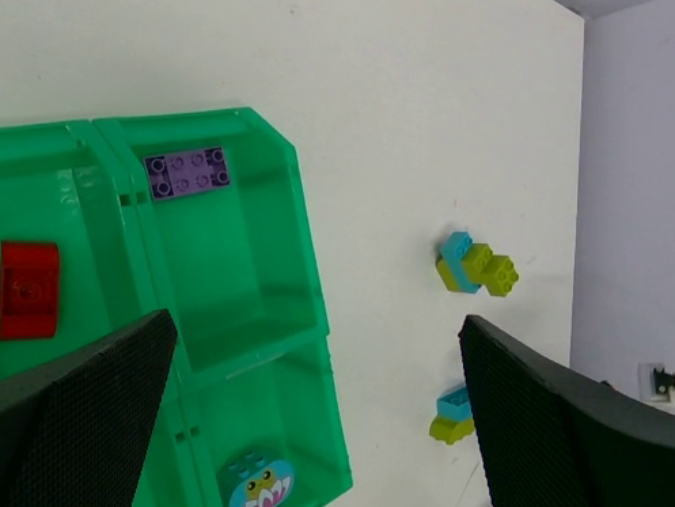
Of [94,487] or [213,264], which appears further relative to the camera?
[213,264]

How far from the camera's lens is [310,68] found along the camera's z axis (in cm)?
48.2

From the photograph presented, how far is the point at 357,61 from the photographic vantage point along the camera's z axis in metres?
0.52

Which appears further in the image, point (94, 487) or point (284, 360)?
point (284, 360)

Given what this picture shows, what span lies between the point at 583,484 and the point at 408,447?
542 mm

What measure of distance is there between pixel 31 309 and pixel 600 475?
0.34 metres

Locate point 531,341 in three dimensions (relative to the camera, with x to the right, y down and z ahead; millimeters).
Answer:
(269, 122, 734)

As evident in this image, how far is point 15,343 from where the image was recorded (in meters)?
0.34

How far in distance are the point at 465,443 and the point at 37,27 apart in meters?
0.60

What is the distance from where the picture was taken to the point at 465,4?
0.61 m

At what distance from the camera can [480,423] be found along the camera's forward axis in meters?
0.13

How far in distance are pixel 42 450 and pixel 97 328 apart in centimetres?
30.9

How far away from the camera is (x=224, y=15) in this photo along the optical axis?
427mm

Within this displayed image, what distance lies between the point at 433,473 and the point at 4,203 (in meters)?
0.52

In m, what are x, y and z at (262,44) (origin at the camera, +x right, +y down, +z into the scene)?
(-0.063, -0.177, 0.450)

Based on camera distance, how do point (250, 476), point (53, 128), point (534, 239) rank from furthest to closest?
point (534, 239)
point (250, 476)
point (53, 128)

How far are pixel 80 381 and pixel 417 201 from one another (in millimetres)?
506

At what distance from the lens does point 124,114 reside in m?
0.38

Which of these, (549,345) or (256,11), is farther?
(549,345)

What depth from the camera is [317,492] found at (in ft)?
1.49

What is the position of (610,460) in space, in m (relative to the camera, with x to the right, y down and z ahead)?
(0.035, 0.027, 0.068)

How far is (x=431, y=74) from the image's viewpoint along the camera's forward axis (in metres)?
0.58

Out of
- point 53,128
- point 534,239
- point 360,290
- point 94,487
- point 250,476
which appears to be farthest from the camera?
point 534,239
